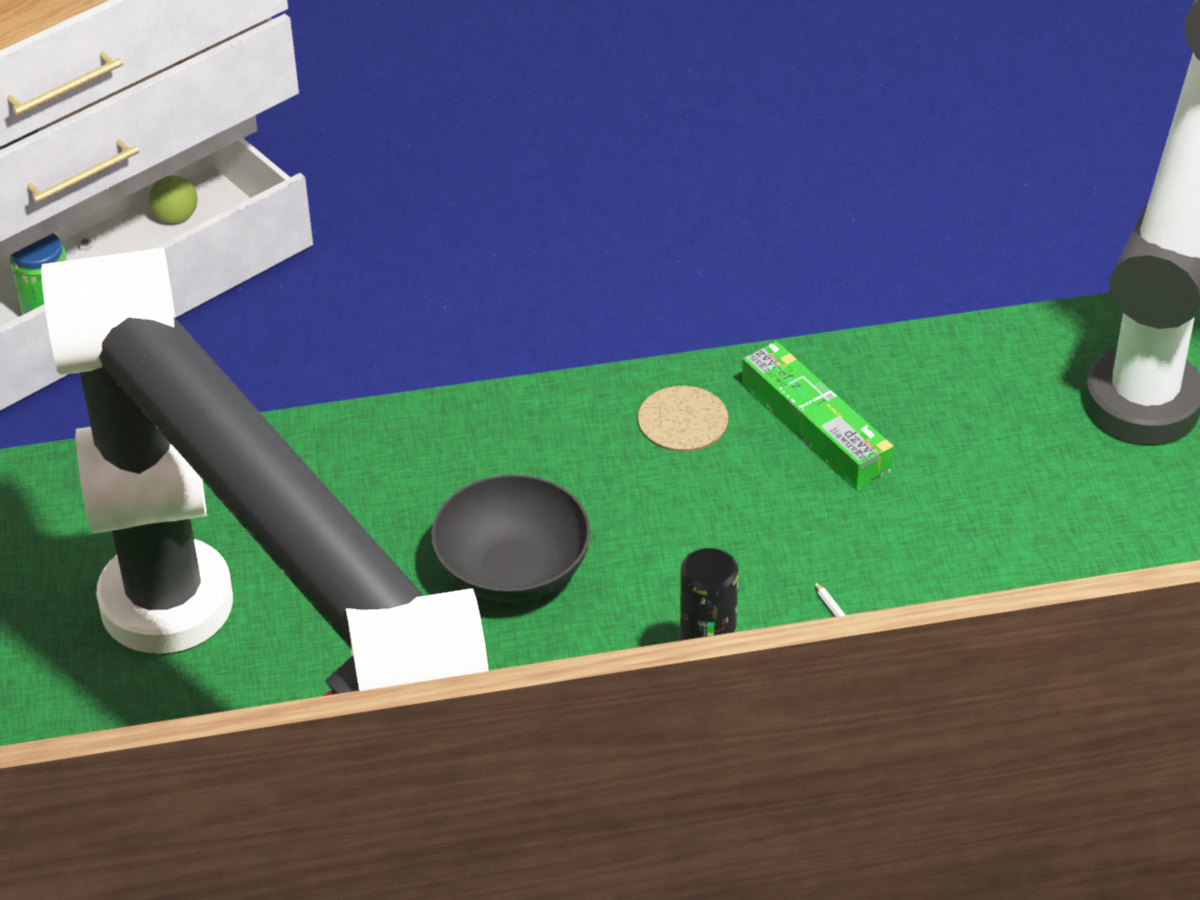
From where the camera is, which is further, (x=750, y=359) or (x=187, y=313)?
(x=187, y=313)

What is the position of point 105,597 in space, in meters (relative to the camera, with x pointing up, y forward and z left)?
(-0.142, 2.566, 0.475)

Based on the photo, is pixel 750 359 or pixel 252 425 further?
pixel 750 359

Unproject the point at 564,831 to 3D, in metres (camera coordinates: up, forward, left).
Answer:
(-0.295, 2.067, 0.027)

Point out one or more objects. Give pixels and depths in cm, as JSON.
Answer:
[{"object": "coaster", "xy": [683, 418], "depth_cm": 277.1}, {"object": "bowl", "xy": [511, 537], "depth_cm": 265.6}]

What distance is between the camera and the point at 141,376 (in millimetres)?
2294

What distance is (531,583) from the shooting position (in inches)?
102.86

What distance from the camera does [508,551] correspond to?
8.672ft

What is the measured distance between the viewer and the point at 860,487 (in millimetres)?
2701

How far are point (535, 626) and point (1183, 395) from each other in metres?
0.717

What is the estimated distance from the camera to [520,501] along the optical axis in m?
2.662

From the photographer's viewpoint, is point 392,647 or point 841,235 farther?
point 841,235

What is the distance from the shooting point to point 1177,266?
2574 millimetres

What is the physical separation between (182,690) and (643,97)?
6.364 feet

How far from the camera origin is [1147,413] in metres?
2.724

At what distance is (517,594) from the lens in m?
2.550

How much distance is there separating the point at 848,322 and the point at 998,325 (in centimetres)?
99.9

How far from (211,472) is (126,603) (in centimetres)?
34.4
